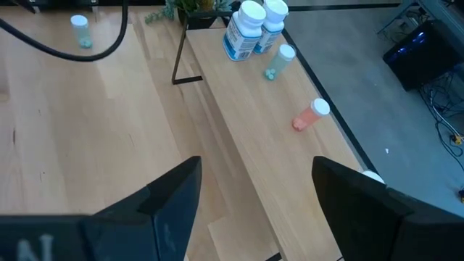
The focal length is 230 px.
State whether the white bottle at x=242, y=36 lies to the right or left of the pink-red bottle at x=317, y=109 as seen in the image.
Left
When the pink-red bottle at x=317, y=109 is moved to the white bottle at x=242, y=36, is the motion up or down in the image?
Up
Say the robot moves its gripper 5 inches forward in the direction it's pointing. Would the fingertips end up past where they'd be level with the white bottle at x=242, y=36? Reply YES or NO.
NO
